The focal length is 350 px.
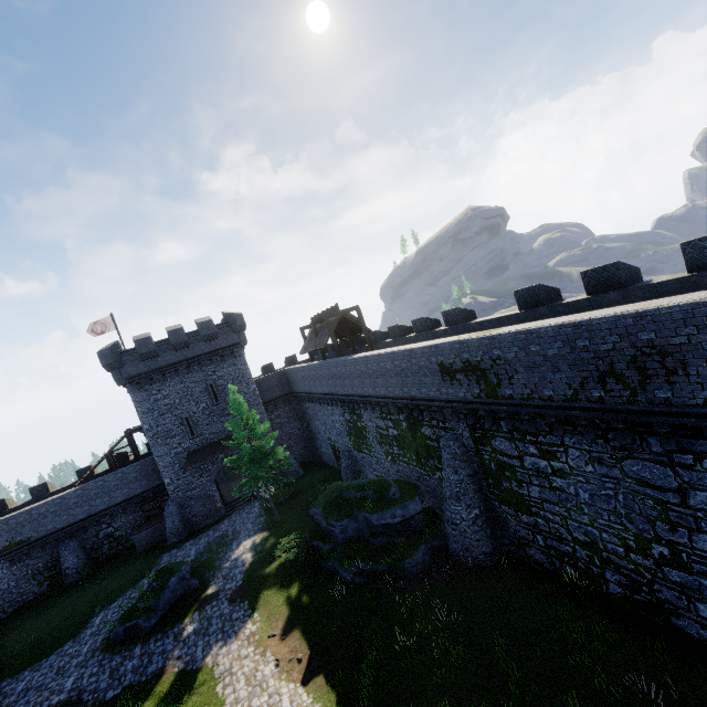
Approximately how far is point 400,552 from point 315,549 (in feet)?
21.0

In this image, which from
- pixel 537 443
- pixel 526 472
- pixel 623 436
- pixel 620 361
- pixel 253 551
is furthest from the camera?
pixel 253 551

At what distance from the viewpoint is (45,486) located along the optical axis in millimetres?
32344

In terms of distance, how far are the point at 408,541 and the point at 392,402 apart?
7.09m

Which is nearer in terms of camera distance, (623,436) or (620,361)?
(620,361)

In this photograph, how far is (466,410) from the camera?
15.1 m

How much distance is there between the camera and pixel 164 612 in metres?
19.4

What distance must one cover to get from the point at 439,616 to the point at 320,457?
25254 millimetres

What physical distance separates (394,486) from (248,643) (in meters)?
9.83

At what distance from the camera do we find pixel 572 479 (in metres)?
12.1

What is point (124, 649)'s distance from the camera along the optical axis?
58.8 ft

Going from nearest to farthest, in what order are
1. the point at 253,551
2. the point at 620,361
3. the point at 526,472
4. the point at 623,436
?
the point at 620,361, the point at 623,436, the point at 526,472, the point at 253,551

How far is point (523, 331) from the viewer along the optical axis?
11312 mm

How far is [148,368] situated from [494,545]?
28.4m

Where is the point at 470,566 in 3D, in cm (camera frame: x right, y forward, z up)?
(535, 1622, -976)

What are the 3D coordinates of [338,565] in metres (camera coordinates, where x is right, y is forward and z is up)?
(-0.77, 18.23, -10.91)

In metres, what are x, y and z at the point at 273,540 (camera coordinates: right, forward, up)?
(-5.43, 23.97, -12.70)

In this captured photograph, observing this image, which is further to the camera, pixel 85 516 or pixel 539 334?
pixel 85 516

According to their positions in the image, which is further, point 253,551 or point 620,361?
point 253,551

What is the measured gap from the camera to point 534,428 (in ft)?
41.3

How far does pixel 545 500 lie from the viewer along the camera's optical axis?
1348 centimetres

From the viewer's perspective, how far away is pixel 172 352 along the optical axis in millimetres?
30734

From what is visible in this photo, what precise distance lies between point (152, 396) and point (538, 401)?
97.9 ft
